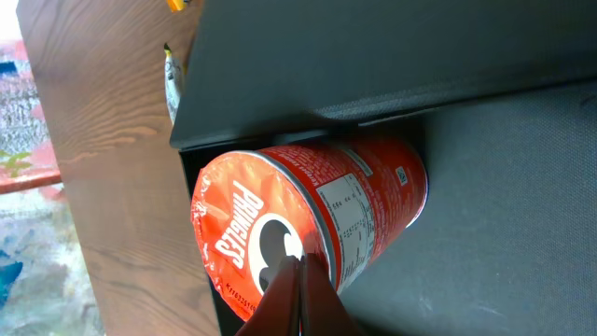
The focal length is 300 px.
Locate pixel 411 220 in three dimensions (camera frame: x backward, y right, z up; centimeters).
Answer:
(-15.7, 6.0, -2.8)

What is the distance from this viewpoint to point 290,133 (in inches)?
4.63

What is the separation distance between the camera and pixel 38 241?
2.786 ft

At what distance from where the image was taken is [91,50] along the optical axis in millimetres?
427

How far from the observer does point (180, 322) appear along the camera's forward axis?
1.386ft

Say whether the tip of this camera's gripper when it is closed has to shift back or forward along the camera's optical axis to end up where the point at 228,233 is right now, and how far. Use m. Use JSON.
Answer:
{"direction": "forward", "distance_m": 0.027}

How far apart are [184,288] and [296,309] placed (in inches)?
14.92

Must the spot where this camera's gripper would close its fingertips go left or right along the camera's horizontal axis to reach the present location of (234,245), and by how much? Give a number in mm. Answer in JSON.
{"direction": "left", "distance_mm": 24}

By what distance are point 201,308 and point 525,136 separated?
0.374 metres

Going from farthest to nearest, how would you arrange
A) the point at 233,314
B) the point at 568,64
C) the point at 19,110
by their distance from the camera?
the point at 19,110
the point at 233,314
the point at 568,64

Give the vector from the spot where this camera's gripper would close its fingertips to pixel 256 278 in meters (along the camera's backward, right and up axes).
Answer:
(-0.021, -0.015, -0.008)

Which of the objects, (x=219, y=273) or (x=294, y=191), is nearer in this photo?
(x=294, y=191)

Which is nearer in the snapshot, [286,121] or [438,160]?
[286,121]

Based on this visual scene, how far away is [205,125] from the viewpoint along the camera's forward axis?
0.499ft

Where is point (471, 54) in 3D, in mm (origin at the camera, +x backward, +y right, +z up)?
(-75, 44, 28)

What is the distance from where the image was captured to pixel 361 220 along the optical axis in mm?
106

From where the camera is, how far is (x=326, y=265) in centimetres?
9.0

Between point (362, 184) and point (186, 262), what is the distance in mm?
324

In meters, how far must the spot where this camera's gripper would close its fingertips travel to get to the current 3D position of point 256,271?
0.025

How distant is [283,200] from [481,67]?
6.5cm

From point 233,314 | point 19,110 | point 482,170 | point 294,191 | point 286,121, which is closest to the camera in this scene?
point 294,191

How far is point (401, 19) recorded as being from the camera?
0.089m

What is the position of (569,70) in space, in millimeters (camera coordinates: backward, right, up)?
(-62, 56, 20)

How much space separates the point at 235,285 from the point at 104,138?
0.442 m

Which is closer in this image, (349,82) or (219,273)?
(349,82)

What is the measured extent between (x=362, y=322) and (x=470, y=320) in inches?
2.87

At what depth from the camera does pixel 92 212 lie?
1.918ft
